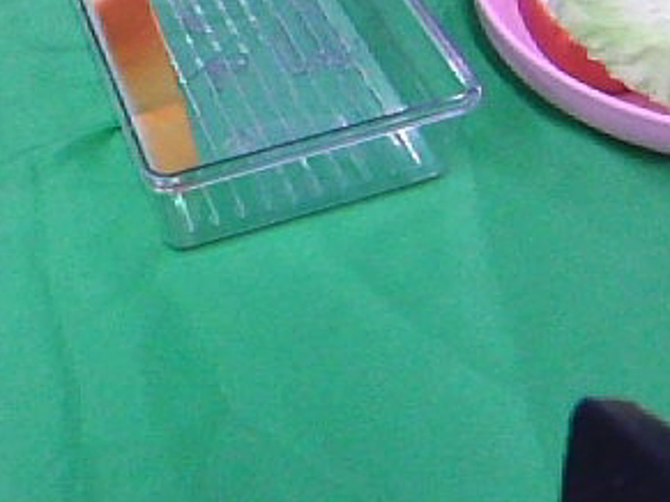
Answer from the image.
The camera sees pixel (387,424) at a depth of 40 centimetres.
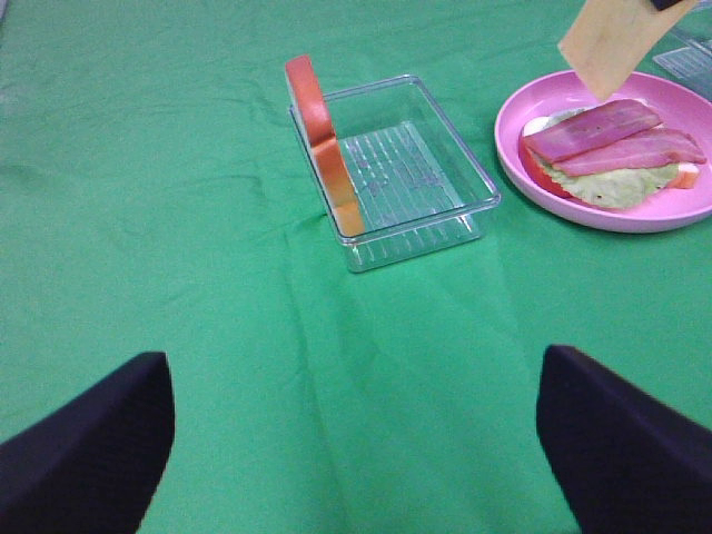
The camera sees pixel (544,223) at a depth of 47 centimetres.
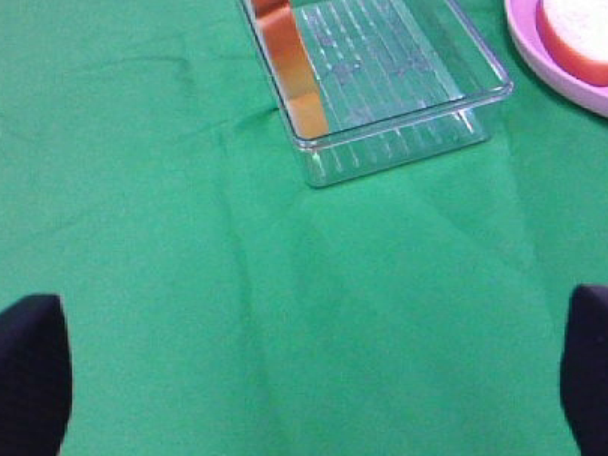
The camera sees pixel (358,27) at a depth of 53 centimetres.
